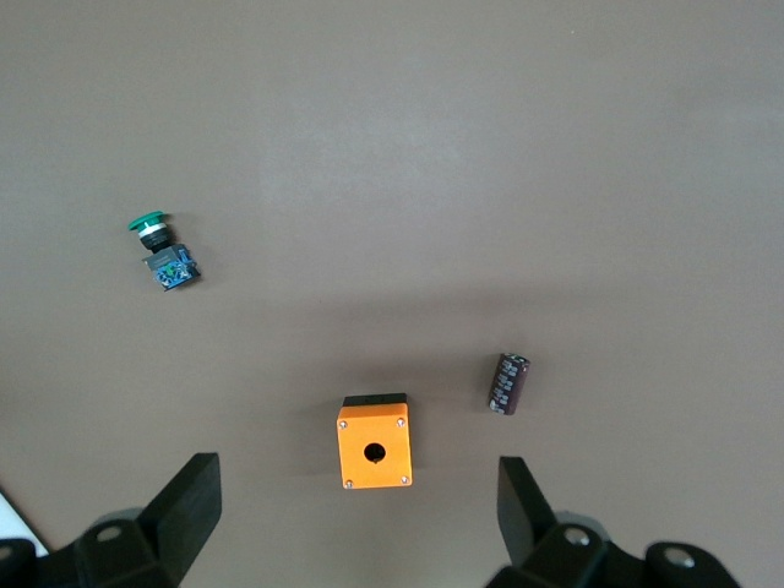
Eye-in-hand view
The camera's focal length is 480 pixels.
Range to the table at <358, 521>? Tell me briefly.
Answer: Somewhere near 57.3 cm.
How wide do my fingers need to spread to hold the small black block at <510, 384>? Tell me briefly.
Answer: 3.3 cm
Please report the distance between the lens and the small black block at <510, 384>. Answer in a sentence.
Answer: It's roughly 51.5 cm from the lens.
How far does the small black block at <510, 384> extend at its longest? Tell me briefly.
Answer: About 6.8 cm, I think.
